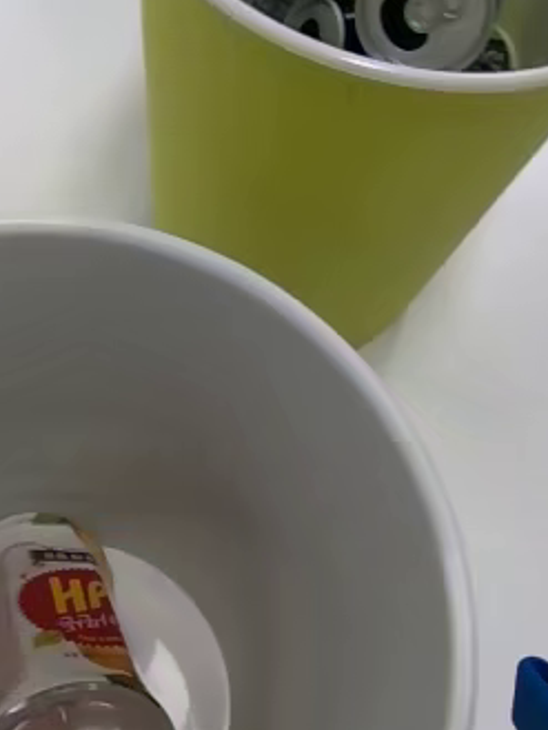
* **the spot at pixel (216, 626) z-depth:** 14.0 in
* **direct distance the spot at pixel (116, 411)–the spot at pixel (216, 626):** 4.5 in
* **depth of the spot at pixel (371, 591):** 9.5 in
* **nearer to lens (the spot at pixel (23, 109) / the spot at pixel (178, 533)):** the spot at pixel (178, 533)
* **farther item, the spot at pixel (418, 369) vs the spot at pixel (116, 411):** the spot at pixel (418, 369)
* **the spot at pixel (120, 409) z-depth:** 11.7 in
